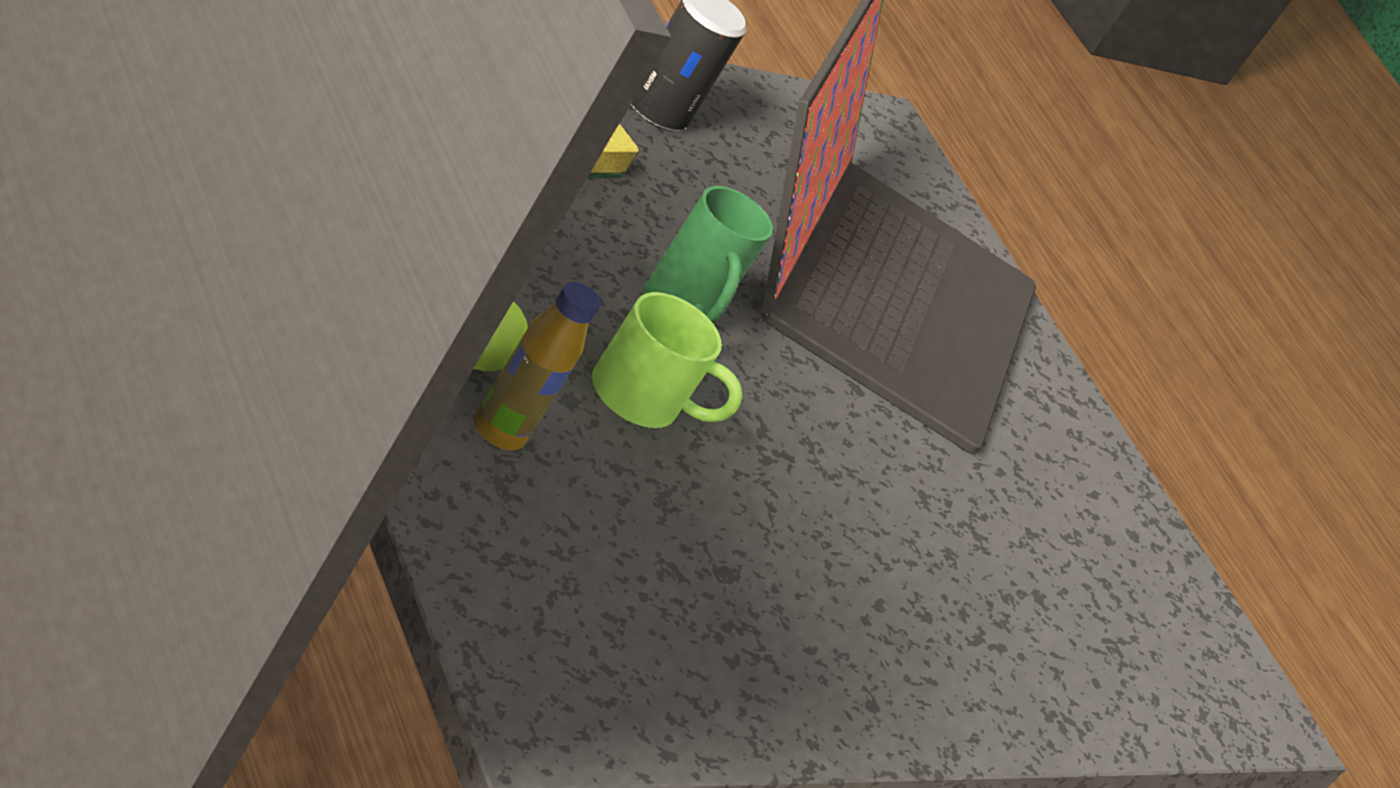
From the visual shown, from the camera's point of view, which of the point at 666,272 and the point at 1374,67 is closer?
the point at 666,272

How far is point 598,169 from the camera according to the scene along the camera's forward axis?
2.118 m

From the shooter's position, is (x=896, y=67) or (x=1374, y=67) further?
(x=1374, y=67)

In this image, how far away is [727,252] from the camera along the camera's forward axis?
1.970 metres

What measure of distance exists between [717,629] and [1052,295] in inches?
100.21

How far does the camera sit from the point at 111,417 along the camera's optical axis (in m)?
1.516

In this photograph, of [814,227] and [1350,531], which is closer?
[814,227]

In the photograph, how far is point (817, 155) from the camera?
2.108m

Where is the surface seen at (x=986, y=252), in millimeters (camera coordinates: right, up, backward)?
(282, 139, -2362)

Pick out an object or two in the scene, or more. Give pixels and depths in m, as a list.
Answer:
- bottle (537,369): 1.741 m

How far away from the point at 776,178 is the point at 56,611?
0.942 m

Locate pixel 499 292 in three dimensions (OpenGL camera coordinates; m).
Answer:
(-0.098, 0.049, -1.169)

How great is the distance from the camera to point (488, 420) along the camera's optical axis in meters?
1.778

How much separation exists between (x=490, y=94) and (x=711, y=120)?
114.8 cm

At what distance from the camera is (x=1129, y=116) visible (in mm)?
4940

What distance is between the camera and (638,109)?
88.20 inches

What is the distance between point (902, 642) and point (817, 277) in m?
0.433

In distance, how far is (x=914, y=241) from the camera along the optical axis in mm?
2306
